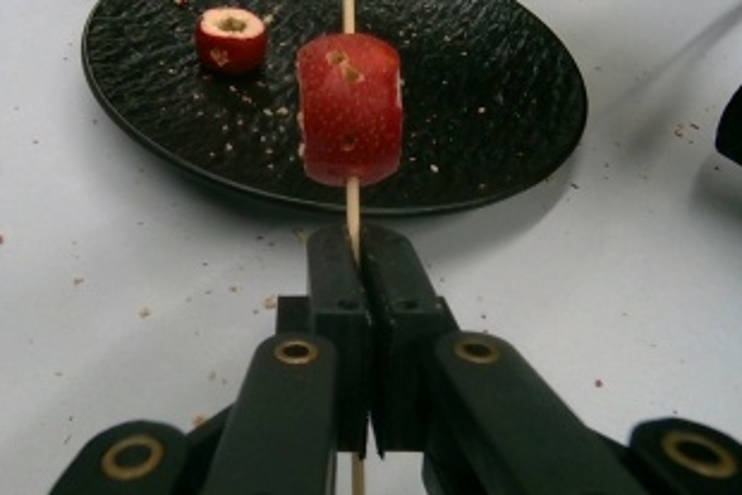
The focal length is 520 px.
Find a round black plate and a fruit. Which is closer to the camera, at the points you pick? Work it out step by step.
Round black plate: pixel (494, 87), depth: about 22.6 cm
Fruit: pixel (345, 63), depth: about 8.3 cm
Depths: 8.3 < 22.6
Answer: fruit
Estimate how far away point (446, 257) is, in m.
0.18
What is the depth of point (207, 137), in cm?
18.1
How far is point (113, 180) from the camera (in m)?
0.19
